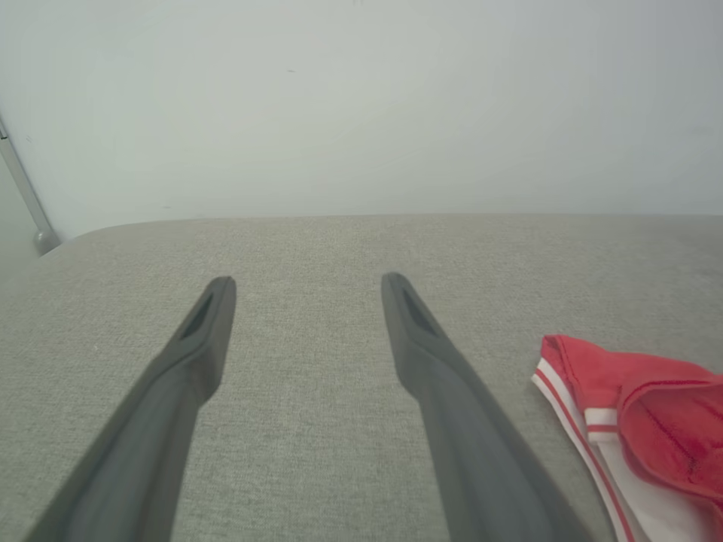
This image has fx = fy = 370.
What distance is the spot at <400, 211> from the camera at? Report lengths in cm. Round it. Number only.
69
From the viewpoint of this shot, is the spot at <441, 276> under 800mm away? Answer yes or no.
Yes
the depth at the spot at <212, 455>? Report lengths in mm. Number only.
203
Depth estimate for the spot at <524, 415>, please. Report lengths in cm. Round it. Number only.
23
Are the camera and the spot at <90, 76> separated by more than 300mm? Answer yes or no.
Yes
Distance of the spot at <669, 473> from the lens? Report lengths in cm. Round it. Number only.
17
